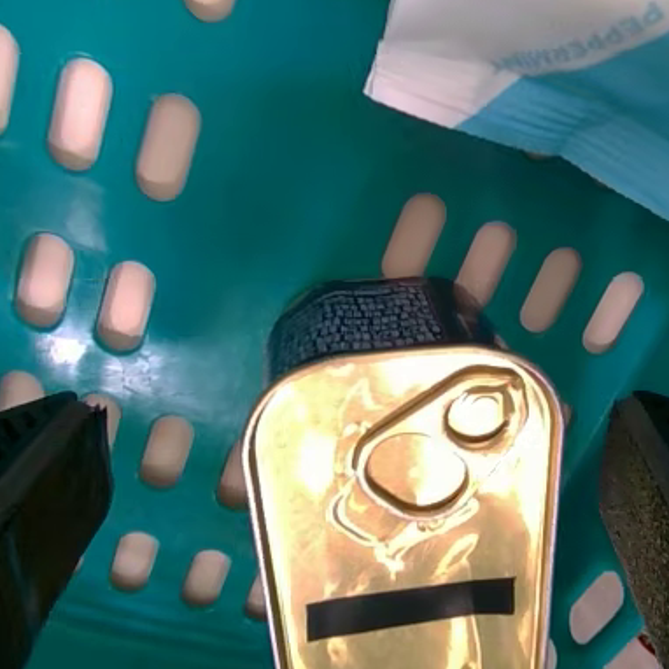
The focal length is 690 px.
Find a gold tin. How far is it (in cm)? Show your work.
Pixel: (403, 547)
Edge pixels: (261, 568), (554, 528)
Size in pixels = √((554 - 261)² + (568 - 528)²) = 296 px
Actual size ≈ 5.6 cm
Distance from the camera = focal length · actual size / size in pixels = 690 · 5.6 / 296 = 13.1 cm
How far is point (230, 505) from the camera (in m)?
0.18
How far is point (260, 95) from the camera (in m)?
0.14
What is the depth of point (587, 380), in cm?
17.6
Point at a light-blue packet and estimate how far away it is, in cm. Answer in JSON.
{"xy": [666, 48], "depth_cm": 10.1}
